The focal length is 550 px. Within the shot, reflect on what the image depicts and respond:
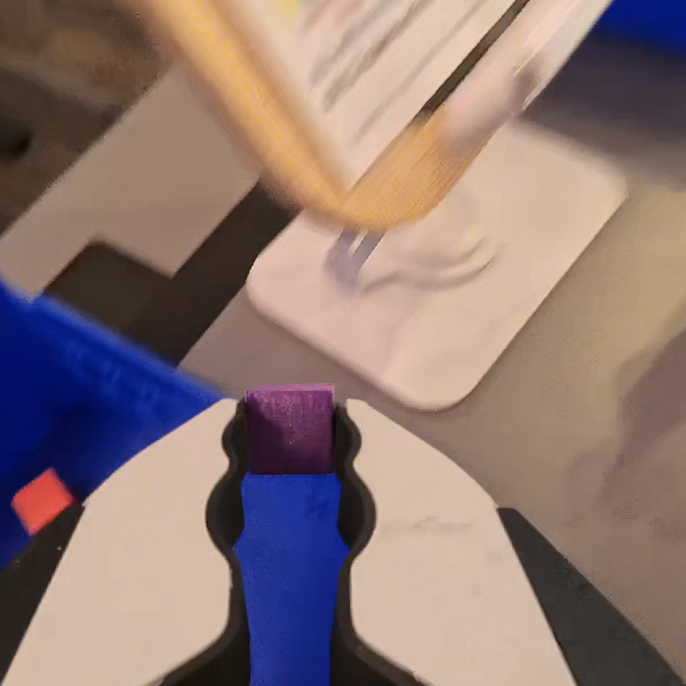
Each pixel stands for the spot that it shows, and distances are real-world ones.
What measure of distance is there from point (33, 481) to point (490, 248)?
0.312 metres

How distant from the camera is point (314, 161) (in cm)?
17.3

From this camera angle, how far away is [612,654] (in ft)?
0.217

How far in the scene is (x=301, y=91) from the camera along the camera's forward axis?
170mm

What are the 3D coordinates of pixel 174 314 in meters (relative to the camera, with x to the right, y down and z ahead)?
(-0.116, -0.015, 0.372)

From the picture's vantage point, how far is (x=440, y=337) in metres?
0.358

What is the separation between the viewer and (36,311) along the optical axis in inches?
10.09

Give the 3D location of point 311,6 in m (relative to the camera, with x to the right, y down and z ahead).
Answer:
(-0.011, -0.088, 0.174)

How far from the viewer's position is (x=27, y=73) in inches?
74.67

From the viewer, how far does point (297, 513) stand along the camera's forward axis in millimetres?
293

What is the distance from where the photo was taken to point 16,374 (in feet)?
0.945

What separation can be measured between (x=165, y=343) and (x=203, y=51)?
23.3cm

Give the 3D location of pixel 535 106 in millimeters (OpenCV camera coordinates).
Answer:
(137, -165, 473)

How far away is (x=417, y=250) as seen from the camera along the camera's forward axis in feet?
1.258
